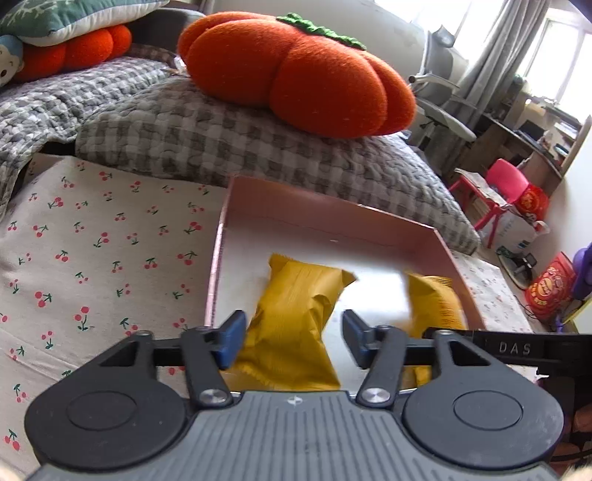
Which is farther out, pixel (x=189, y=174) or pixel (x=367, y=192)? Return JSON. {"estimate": "pixel (x=367, y=192)"}
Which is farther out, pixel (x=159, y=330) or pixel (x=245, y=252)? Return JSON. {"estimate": "pixel (x=245, y=252)"}
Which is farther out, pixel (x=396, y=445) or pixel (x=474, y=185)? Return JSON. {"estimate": "pixel (x=474, y=185)"}
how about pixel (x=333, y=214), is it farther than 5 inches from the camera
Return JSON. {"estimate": true}
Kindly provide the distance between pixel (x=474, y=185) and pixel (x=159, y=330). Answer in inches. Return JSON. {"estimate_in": 60.6}
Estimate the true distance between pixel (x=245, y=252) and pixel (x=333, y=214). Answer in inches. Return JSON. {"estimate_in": 4.1}
